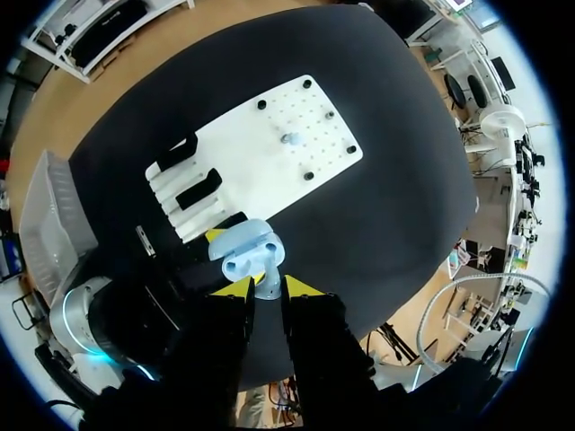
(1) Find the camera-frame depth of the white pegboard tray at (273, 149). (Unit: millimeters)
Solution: 251
